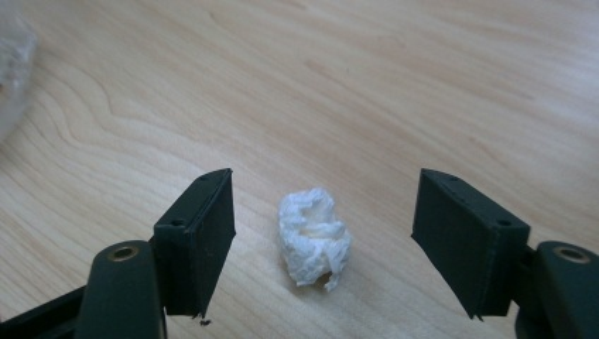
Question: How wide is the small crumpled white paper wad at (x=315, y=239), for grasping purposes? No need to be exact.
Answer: About 3 centimetres.

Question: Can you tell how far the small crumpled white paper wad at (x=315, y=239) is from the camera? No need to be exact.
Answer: About 13 centimetres.

